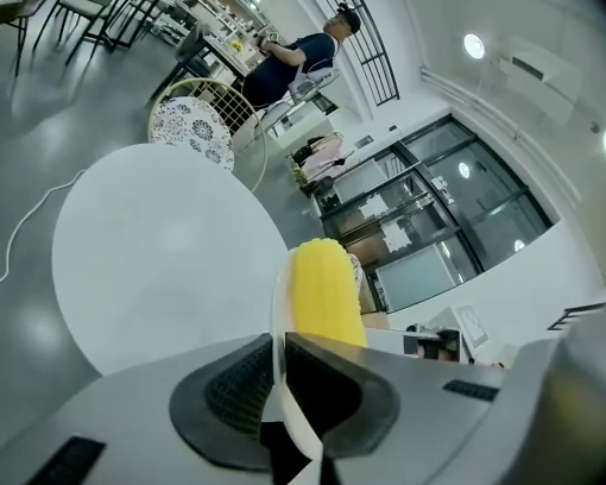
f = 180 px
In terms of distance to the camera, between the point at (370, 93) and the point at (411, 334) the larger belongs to the point at (370, 93).
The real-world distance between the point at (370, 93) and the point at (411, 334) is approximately 6.1 m.
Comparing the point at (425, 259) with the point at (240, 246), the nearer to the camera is the point at (240, 246).
